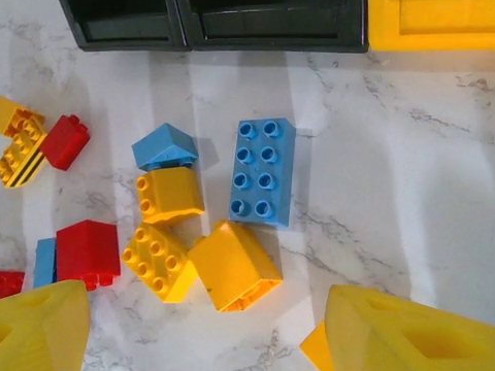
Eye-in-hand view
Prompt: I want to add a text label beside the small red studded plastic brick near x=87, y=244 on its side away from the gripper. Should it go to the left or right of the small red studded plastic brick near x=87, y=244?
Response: Left

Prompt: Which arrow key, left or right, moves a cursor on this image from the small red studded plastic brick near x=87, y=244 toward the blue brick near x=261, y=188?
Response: Right

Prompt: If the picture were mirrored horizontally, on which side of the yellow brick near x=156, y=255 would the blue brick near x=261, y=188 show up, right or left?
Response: Left

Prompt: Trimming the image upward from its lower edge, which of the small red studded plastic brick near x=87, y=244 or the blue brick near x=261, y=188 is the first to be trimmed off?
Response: The small red studded plastic brick

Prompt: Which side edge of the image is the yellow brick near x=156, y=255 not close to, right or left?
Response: Right

